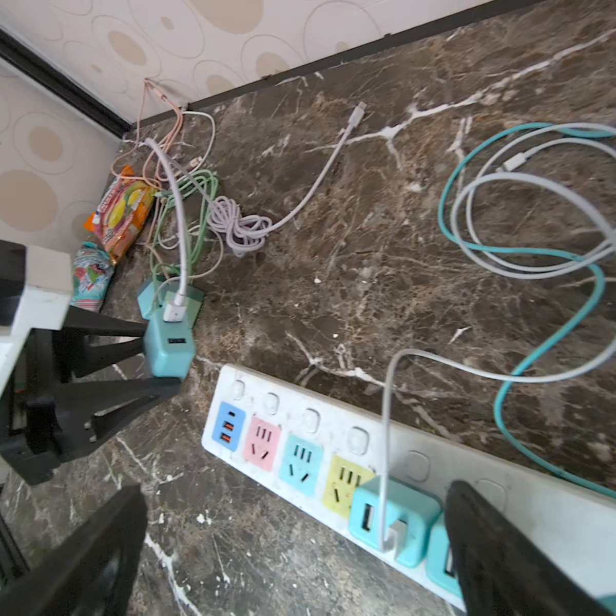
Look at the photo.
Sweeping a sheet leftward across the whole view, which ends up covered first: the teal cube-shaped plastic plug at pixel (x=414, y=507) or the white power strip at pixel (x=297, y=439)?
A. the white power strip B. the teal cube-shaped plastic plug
B
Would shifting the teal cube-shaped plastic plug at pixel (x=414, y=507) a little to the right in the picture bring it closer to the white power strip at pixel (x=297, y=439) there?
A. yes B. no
B
